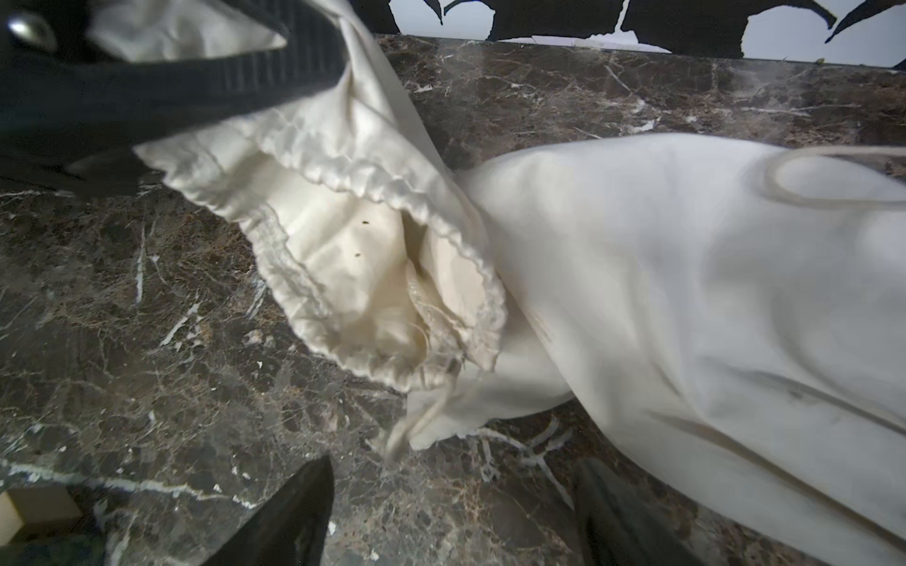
> Tell me the end-effector-frame translation to the thin drawstring @ x=784, y=195. (in mm) Reply in plain English.
Roughly 128 millimeters right, 64 millimeters up and 62 millimeters forward.
